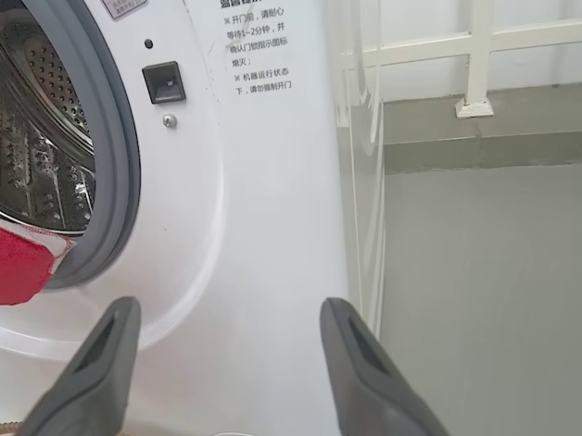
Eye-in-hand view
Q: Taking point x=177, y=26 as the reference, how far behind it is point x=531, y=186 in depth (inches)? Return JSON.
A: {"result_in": 28.2}
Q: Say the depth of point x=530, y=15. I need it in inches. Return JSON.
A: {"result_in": 37.3}
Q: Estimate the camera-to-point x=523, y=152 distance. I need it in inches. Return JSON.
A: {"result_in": 38.1}
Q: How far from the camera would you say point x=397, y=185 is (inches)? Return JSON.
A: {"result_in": 39.5}
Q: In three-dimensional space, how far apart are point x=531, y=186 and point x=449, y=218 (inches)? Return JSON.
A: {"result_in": 7.3}
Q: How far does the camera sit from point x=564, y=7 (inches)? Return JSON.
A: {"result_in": 36.8}
